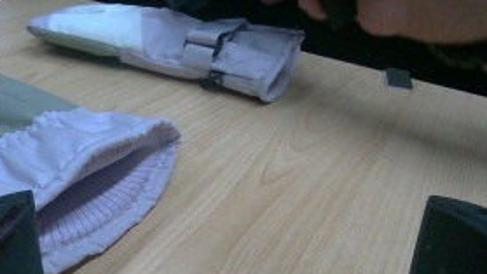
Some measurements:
wondering how long the glove at <238, 54> is
Roughly is fine. 212 mm
I want to know how far the glove at <238, 54> is from the camera. Roughly is fine. 295 mm
